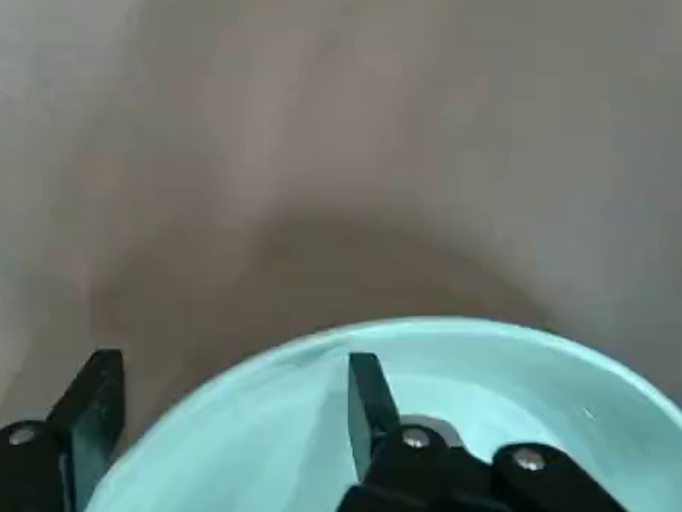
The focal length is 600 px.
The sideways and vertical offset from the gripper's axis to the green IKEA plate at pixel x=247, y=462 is 0.1 in right and 1.2 in down.
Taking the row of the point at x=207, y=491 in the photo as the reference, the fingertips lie above it.
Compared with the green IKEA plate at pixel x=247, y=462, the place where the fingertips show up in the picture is higher.
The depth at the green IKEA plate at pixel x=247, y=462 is 6.7 in.
